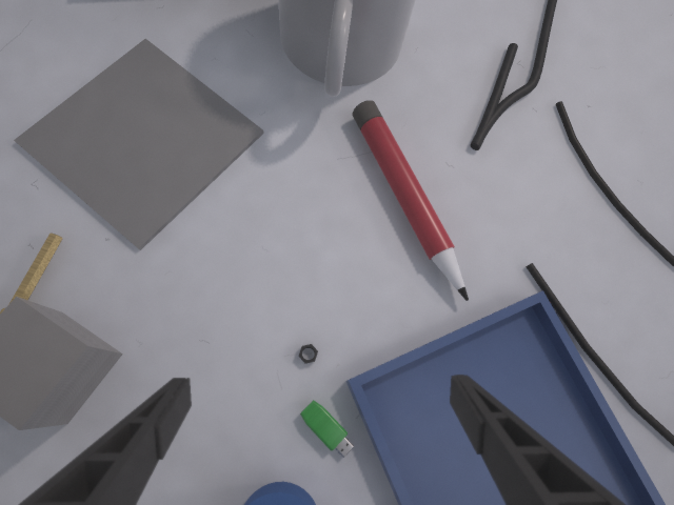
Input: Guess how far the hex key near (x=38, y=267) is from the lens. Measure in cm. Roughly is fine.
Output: 25 cm
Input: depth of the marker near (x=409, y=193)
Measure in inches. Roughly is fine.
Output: 11 in
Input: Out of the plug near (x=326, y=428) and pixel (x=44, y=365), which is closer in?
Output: pixel (x=44, y=365)
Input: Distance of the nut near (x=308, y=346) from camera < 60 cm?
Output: yes
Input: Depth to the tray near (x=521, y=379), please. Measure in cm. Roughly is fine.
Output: 25 cm
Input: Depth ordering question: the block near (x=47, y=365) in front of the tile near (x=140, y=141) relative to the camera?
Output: yes
